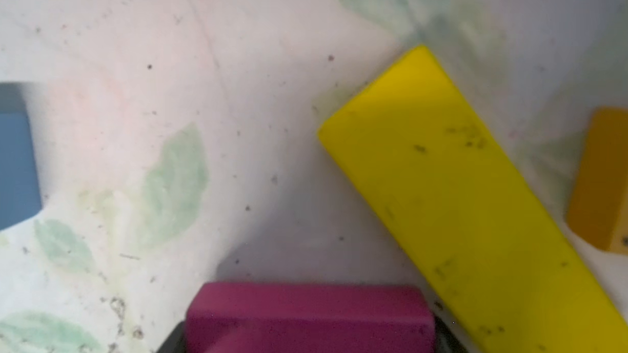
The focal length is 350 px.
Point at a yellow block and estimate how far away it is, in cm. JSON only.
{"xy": [419, 154], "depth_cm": 8.1}
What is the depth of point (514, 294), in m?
0.084
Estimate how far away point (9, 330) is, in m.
0.111
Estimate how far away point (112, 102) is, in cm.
9.5
